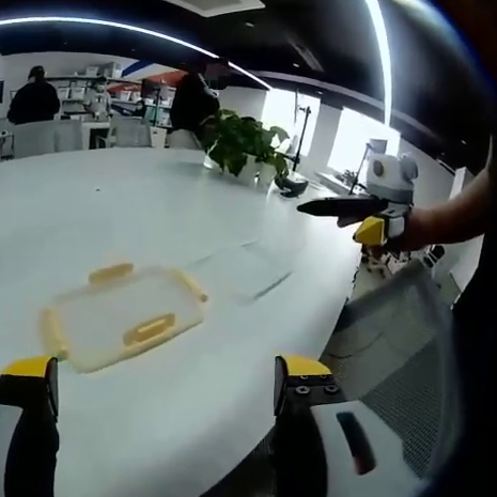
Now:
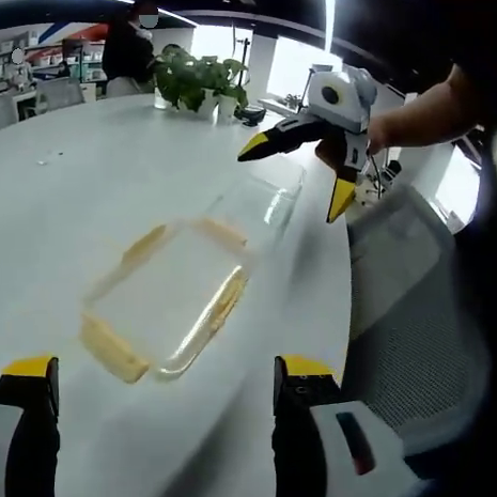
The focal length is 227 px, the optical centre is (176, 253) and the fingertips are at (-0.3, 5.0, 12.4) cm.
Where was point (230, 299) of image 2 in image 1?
[151, 335]
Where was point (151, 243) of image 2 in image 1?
[116, 277]
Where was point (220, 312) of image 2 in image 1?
[137, 341]
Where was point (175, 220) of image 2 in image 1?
[155, 265]
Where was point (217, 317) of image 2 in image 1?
[133, 344]
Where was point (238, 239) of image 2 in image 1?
[198, 295]
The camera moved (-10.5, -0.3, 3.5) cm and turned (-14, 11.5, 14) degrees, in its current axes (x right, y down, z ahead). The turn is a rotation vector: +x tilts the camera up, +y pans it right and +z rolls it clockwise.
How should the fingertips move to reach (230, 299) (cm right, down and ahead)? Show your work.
In image 1: (151, 335)
Lens distortion: small
Without the rotation = (151, 335) rotated by (14, -11.5, -14) degrees = (120, 287)
Parallax in x = 120 − 230 = -110 px
Pixels from centre = 120 − 176 = -56 px
Depth = (focal length × move right − pixels from centre × move ahead) / parallax = (227 × (-10.5) − (-56) × 3.5) / (-110) = (-2383.5 − (-196)) / (-110) = -2187.5 / (-110) = 19.9 cm
Right of the camera = (x − centre x) × depth / focal length = (230 − 176) × 19.9 / 227 = 4.7 cm
Down from the camera = (y − centre y) × depth / focal length = (299 − 253) × 19.9 / 227 = 4.0 cm
Offset = (right, down, depth) − fingertips = (4.7, 4.0, 19.9) − (-0.3, 5.0, 12.4) = (5.0, -1.0, 7.5) cm
Between the fingers? no
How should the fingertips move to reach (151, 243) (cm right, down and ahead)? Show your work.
In image 1: (116, 277)
Lens distortion: small
Without the rotation = (116, 277) rotated by (14, -11.5, -14) degrees = (66, 242)
Parallax in x = 66 − 151 = -85 px
Pixels from centre = 66 − 176 = -110 px
Depth = (focal length × move right − pixels from centre × move ahead) / parallax = (227 × (-10.5) − (-110) × 3.5) / (-85) = (-2383.5 − (-385)) / (-85) = -1998.5 / (-85) = 23.5 cm
Right of the camera = (x − centre x) × depth / focal length = (151 − 176) × 23.5 / 227 = -2.6 cm
Down from the camera = (y − centre y) × depth / focal length = (243 − 253) × 23.5 / 227 = -1.0 cm
Offset = (right, down, depth) − fingertips = (-2.6, -1.0, 23.5) − (-0.3, 5.0, 12.4) = (-2.3, -6.0, 11.1) cm
Between the fingers? no
